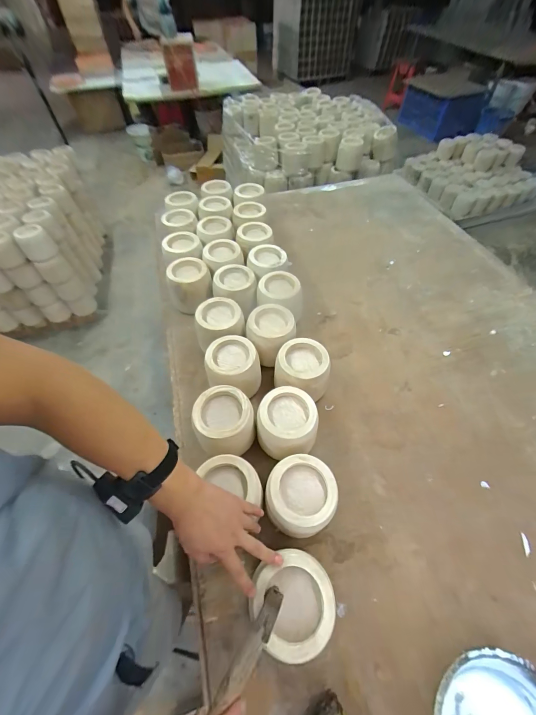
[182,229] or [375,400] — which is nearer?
[375,400]

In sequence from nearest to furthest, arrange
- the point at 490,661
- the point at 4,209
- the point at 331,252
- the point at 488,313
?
the point at 490,661 < the point at 488,313 < the point at 331,252 < the point at 4,209

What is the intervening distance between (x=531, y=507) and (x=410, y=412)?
11.10 inches

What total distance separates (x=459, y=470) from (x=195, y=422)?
586mm

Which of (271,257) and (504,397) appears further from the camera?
(271,257)

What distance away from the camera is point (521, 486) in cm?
60.3

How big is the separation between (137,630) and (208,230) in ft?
3.25

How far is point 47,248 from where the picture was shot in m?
1.30

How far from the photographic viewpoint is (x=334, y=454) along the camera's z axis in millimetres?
663

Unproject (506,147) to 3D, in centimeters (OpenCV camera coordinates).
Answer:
(156.5, -137.9, 185.9)

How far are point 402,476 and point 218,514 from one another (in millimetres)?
429

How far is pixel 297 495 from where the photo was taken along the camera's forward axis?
0.52 m

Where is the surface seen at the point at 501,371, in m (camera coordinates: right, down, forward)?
(0.619, 0.036, 0.751)

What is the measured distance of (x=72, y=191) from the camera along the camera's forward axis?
167.1cm

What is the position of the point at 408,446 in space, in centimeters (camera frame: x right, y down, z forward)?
(33.0, 20.7, 66.2)

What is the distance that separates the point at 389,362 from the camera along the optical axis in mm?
802

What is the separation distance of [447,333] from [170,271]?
82.4cm

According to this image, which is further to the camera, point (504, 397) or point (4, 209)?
point (4, 209)

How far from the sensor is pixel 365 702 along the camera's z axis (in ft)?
1.46

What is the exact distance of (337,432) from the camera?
68.9 centimetres

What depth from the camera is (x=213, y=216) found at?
1000 millimetres

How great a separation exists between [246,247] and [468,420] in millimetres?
799

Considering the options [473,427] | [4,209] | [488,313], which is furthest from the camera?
[4,209]
